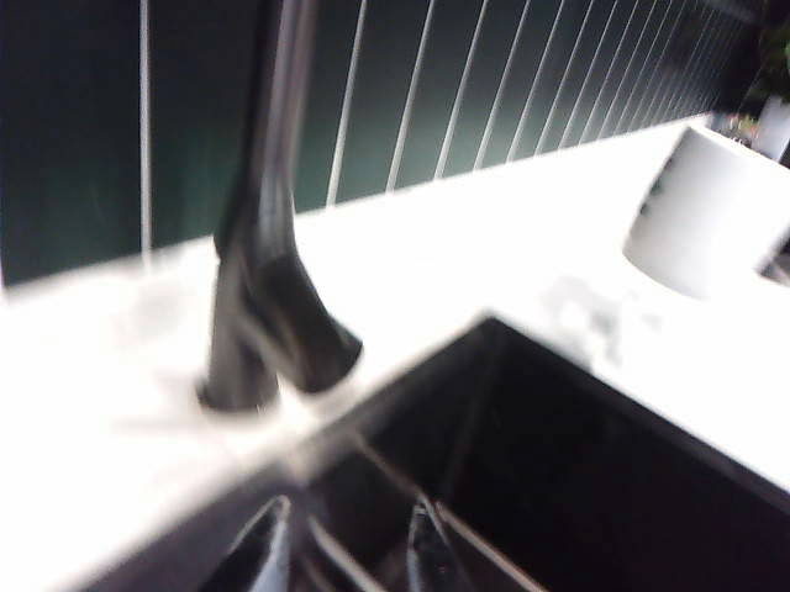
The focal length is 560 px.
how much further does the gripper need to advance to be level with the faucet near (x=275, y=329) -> 16.4 cm
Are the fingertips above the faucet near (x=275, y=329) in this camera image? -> No
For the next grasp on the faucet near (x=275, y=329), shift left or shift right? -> Left
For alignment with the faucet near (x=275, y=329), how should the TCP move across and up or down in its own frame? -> Left by 5.5 cm, then down by 6.6 cm
